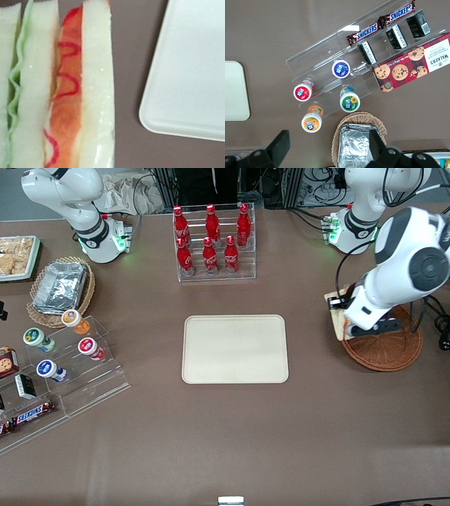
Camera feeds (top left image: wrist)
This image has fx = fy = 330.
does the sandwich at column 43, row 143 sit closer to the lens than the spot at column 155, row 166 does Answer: yes
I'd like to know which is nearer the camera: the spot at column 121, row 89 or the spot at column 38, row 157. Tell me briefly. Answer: the spot at column 38, row 157
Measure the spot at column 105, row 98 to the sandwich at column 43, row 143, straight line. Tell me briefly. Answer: Straight line: 2.7 centimeters.
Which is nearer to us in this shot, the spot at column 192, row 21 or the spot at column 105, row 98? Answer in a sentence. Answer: The spot at column 105, row 98 is nearer the lens.
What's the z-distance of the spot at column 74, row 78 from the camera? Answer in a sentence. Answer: It's roughly 12.0 centimeters from the lens.
